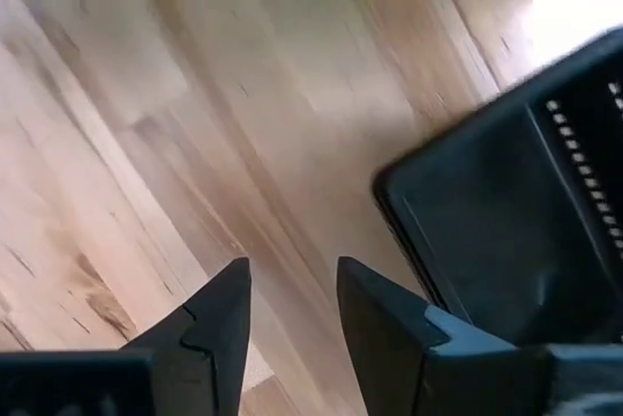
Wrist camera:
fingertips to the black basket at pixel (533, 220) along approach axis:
8.9 cm.
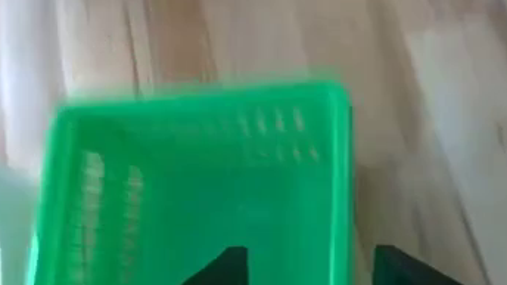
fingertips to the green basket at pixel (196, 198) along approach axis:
11.6 cm.
